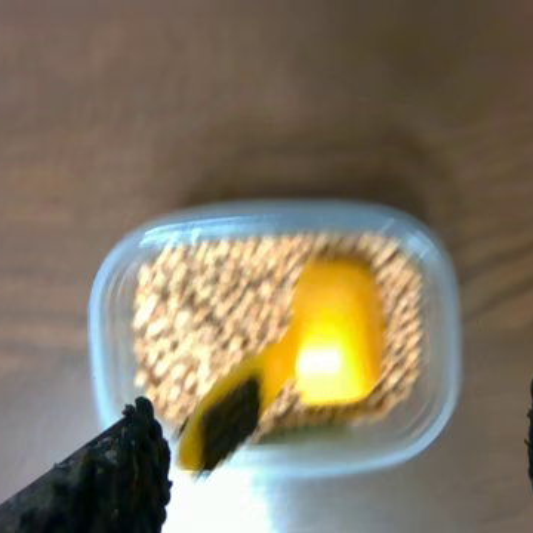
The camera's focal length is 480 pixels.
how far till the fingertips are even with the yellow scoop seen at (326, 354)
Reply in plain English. Projected onto the approach axis, the distance from the fingertips to the yellow scoop seen at (326, 354) comes to 0.102 m.
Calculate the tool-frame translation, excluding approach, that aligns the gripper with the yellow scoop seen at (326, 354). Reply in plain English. The alignment correction needed for the yellow scoop seen at (326, 354) in the gripper frame is 0.002 m to the left and 0.051 m down.
